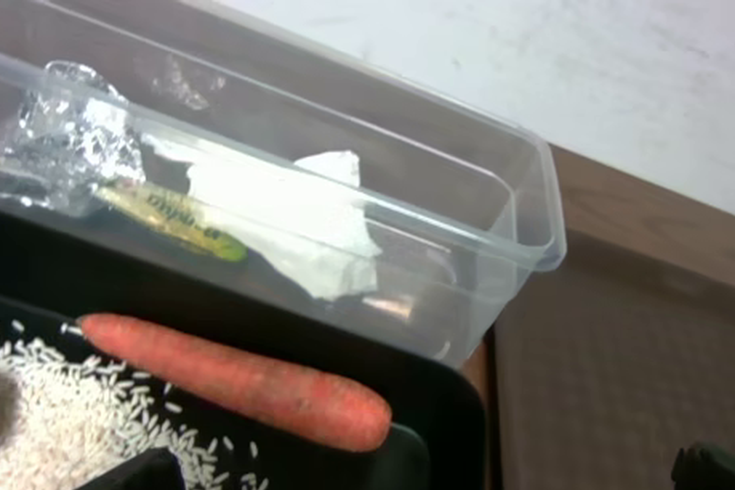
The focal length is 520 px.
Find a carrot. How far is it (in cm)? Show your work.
Pixel: (311, 402)
Edge pixels: (87, 337), (388, 427)
Span in the image = sqrt((388 - 87)**2 + (427 - 337)**2) = 314 px
Actual span ~ 13.0 cm
Distance = focal length * actual span / span in the image = 520 * 13.0 / 314 = 21.5 cm
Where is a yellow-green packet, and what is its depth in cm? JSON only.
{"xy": [162, 208], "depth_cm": 23.0}
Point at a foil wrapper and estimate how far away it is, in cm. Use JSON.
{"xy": [66, 151], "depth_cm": 20.7}
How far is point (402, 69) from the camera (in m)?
0.541
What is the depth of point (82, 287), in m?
0.220
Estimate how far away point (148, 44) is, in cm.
29.9
